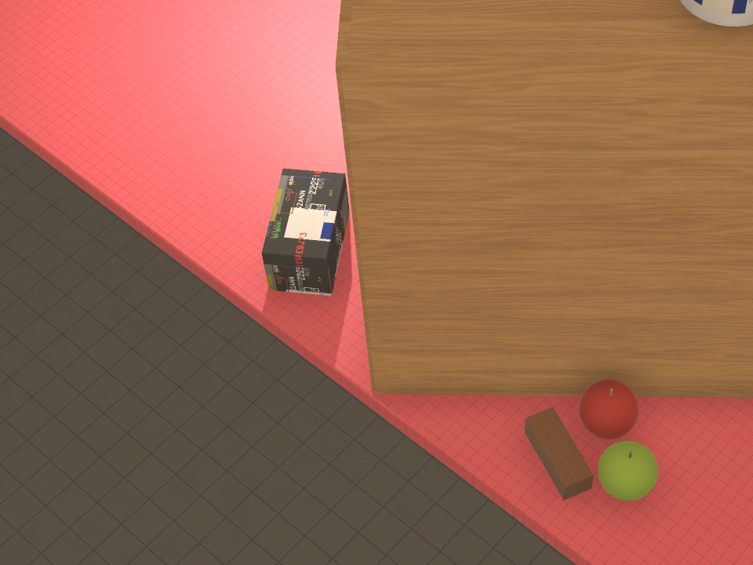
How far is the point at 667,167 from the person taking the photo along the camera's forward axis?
1273 mm

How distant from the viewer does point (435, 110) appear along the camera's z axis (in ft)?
4.030

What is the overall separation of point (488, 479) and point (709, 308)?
0.290 m

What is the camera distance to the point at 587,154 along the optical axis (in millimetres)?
1265

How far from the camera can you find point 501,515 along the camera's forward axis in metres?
2.304

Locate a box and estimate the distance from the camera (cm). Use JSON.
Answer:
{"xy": [306, 231], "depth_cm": 164.6}

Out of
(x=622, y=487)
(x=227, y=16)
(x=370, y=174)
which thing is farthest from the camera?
(x=227, y=16)

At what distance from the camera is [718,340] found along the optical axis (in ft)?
4.877

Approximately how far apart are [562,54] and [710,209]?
0.749ft

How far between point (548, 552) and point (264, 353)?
1.950 feet

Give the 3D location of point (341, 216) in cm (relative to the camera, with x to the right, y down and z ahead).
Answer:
(-4.0, -7.5, 169.7)

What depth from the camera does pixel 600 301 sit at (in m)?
1.441

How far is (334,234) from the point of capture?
1.660m

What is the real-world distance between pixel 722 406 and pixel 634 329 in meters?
0.165

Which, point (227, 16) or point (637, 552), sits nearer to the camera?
point (637, 552)

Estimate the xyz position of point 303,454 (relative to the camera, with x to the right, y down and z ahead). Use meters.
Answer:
(-0.118, 0.279, 2.388)

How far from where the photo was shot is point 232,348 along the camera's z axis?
2.517 m

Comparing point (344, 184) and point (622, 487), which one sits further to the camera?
point (344, 184)
